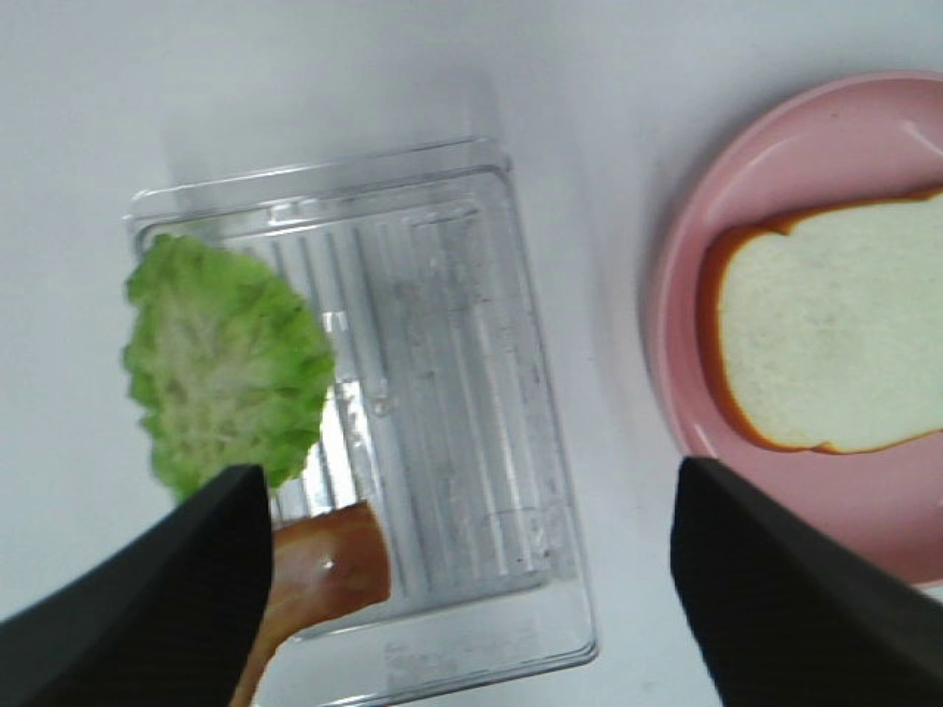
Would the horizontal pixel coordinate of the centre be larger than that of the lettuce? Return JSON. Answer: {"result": "yes"}
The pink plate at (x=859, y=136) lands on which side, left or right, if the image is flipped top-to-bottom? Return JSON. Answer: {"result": "right"}
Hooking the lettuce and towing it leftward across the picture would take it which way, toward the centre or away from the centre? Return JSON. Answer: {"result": "away from the centre"}
